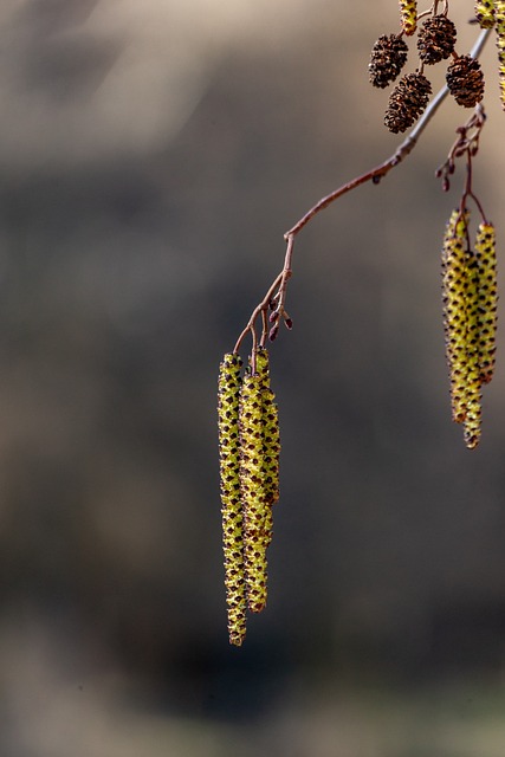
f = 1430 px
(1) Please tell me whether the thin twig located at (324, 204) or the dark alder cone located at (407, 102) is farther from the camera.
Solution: The dark alder cone
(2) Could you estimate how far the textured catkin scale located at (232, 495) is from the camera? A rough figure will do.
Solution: 39 centimetres
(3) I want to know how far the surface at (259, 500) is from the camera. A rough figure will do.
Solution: 37 centimetres
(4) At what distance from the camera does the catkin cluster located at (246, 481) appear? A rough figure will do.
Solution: 36 centimetres
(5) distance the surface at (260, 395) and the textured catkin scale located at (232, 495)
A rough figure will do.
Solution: 4 centimetres
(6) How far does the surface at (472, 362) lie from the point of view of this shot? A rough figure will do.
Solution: 33 centimetres
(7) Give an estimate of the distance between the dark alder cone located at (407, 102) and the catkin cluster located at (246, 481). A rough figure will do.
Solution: 11 centimetres
